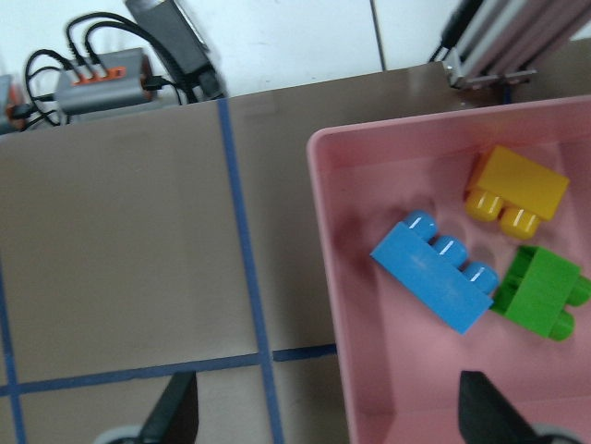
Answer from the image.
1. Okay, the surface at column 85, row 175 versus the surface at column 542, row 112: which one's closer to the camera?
the surface at column 542, row 112
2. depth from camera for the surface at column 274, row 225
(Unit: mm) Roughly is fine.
389 millimetres
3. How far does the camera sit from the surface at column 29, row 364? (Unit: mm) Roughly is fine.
399 millimetres
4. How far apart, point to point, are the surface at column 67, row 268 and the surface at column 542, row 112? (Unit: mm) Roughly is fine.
414 millimetres
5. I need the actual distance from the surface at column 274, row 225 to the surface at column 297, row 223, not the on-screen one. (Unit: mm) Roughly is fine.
21 millimetres
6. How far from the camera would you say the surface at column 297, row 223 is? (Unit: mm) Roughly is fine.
388 millimetres
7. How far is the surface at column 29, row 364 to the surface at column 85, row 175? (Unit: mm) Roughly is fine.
185 millimetres
